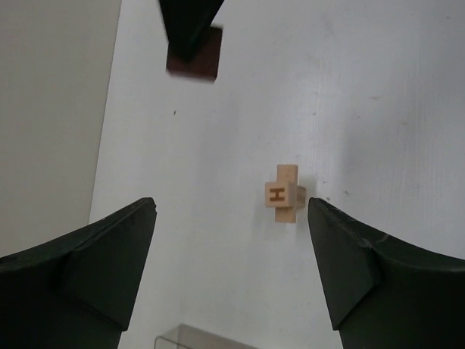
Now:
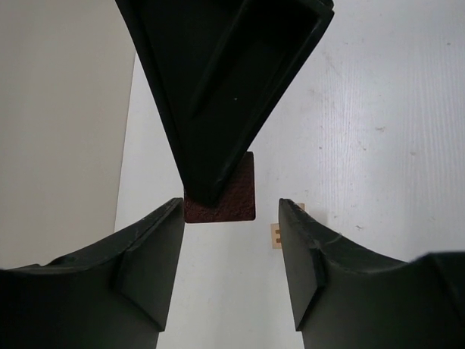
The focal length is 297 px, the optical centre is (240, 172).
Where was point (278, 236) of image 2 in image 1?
[272, 195]
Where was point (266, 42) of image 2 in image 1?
moved
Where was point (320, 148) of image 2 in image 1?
[314, 114]
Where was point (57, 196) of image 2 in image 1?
[34, 149]
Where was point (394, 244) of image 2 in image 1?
[379, 210]
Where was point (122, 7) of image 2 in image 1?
moved
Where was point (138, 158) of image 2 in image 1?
[122, 117]
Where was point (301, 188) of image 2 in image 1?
[292, 153]
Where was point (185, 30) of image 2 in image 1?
moved
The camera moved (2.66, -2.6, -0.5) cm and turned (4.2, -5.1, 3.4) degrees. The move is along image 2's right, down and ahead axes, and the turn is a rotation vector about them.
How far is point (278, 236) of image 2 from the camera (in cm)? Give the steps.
Same point in image 1: (272, 195)
Lens distortion: small
Without the rotation = (272, 195) rotated by (-4.2, 5.1, -3.4) degrees = (301, 215)
Shift in x = 301 − 278 = 23 px
Pixels from centre = 301 − 240 = 61 px
Depth = (focal length × move right − pixels from centre × move ahead) ÷ shift = (297 × 2.66 − 61 × (-0.5)) ÷ 23 = (790.02 − (-30.5)) ÷ 23 = 820.52 ÷ 23 = 35.7 cm
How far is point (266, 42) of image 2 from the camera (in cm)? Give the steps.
Same point in image 1: it moved, so can't triangulate
Depth ≈ 9.9 cm
